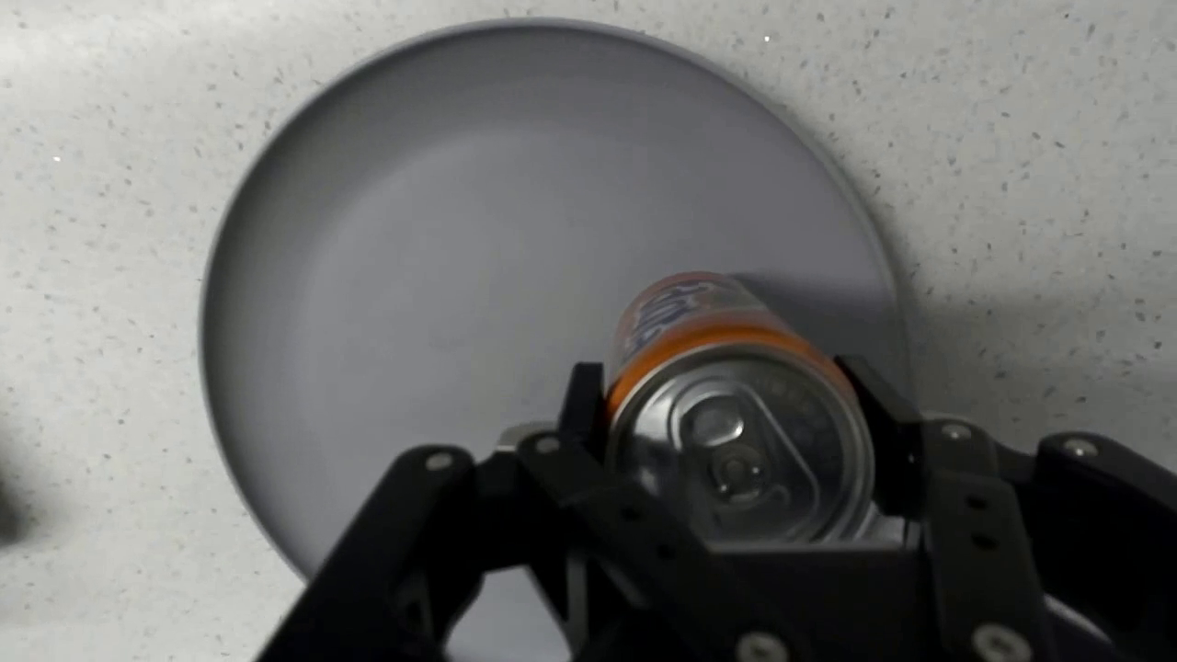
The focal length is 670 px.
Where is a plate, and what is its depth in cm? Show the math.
Location: (441, 230)
Edge pixels: (202, 357), (826, 161)
Apparent size = √((826 - 202)² + (357 - 161)²) = 654 px
Actual size ≈ 24.2 cm
Distance from the camera = focal length · actual size / apparent size = 670 · 24.2 / 654 = 24.8 cm
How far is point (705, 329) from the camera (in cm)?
14.3
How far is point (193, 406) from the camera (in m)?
0.287
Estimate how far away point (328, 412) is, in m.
0.277
